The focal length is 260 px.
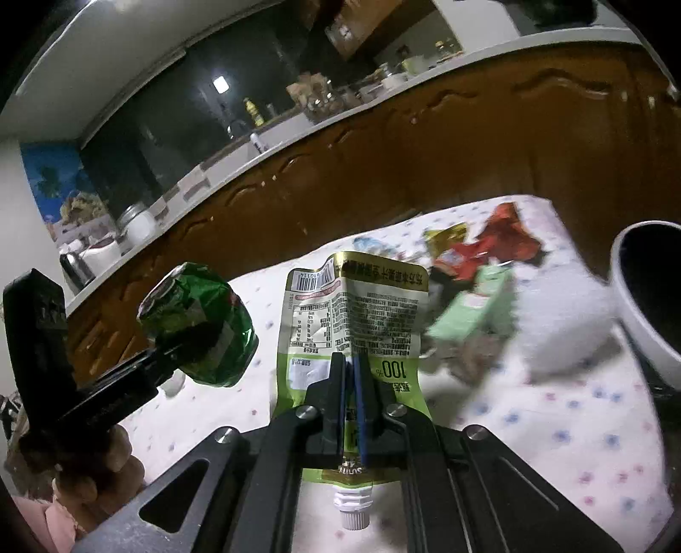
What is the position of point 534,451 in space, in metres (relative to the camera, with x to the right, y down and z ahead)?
(0.114, 0.097, 0.106)

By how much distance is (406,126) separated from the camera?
39.96 inches

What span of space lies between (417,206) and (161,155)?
202.1cm

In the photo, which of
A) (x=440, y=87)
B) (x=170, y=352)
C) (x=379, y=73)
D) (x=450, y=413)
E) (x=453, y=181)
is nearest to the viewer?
(x=170, y=352)

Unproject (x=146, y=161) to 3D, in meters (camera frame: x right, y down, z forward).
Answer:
(-1.660, -1.090, 1.494)

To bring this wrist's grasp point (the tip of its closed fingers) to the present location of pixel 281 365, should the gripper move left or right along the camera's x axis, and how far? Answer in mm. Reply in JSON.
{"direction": "left", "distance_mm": 36}

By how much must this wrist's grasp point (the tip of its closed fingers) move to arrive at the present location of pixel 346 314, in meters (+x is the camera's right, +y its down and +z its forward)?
(-0.001, -0.025, 0.002)

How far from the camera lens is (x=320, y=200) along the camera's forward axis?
1381mm

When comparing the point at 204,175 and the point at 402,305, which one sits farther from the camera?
the point at 204,175

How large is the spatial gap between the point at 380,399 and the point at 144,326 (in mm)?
157

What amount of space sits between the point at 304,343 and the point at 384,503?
4.73 inches

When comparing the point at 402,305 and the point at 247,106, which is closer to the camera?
the point at 402,305

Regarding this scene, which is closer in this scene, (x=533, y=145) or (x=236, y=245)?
(x=533, y=145)

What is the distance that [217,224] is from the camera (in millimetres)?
1304

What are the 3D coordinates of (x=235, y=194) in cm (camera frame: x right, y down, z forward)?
(-60.2, -53.0, 125.6)

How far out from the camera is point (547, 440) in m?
0.106

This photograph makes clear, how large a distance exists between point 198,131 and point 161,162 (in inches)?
15.73

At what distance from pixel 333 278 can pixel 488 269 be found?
128 millimetres

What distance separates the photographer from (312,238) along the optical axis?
1.465 m

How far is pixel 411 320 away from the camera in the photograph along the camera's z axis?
0.464 feet

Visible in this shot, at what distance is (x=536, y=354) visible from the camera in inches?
5.13

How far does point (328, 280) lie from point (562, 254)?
0.839 feet

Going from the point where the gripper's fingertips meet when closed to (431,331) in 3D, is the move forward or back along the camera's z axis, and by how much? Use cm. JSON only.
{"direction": "forward", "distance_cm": 4.7}

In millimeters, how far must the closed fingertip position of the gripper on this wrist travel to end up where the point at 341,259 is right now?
56

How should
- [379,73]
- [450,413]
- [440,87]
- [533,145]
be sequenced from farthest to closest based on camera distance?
[379,73] → [440,87] → [533,145] → [450,413]

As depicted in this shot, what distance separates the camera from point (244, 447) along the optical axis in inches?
2.64

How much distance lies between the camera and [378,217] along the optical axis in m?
1.496
